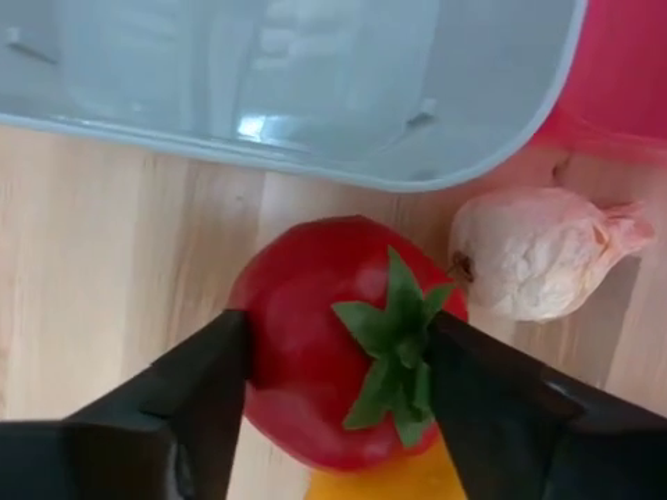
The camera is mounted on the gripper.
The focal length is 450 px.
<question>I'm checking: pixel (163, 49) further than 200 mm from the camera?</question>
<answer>No</answer>
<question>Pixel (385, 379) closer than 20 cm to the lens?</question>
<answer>Yes</answer>
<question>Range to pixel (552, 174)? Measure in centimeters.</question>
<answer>15.4</answer>
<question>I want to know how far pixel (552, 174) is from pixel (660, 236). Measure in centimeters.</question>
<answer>4.2</answer>
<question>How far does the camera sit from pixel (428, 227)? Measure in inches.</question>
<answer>6.1</answer>
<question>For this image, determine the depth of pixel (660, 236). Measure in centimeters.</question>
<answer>15.9</answer>
